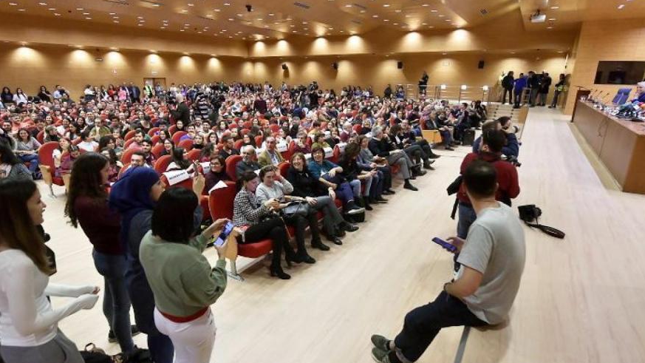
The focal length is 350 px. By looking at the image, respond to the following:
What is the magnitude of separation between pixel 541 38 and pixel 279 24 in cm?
1336

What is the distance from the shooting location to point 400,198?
6131 millimetres

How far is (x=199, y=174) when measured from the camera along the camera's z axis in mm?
4690

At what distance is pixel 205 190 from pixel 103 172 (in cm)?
252

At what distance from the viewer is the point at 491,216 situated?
189 cm

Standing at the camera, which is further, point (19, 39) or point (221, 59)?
point (221, 59)

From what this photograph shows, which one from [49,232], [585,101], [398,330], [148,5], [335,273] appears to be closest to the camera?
[398,330]

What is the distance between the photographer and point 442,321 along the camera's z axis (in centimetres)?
210

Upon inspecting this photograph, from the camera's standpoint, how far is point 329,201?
445 centimetres

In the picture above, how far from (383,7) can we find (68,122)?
12.0 metres

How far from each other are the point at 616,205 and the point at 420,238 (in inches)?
120

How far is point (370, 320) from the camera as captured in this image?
300 cm

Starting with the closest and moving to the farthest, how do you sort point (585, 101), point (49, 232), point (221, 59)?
point (49, 232) → point (585, 101) → point (221, 59)

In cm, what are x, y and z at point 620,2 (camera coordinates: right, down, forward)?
(917, -552, 1076)

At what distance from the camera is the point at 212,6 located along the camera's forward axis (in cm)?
1392

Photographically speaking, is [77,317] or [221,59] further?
[221,59]

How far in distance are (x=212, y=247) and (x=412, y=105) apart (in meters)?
10.9

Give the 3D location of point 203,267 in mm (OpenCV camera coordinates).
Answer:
(-563, 404, 1652)

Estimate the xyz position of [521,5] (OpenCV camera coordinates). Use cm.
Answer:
(690, -609, 1204)

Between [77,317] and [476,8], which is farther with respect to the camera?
[476,8]

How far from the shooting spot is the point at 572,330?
2.58 m

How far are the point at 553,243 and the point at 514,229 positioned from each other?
8.90ft

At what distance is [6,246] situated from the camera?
1.32m
